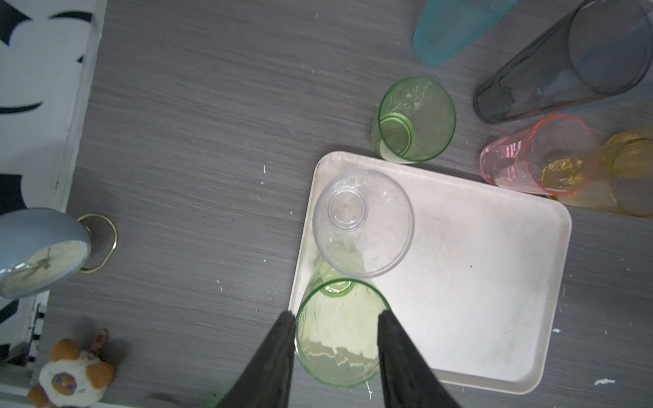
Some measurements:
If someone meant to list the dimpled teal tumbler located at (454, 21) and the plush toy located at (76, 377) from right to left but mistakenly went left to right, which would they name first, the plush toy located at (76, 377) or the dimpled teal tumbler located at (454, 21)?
the plush toy
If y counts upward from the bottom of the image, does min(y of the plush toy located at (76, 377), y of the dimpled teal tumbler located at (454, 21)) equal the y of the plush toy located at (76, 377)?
yes
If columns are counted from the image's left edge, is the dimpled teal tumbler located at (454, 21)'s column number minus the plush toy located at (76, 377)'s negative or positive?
positive
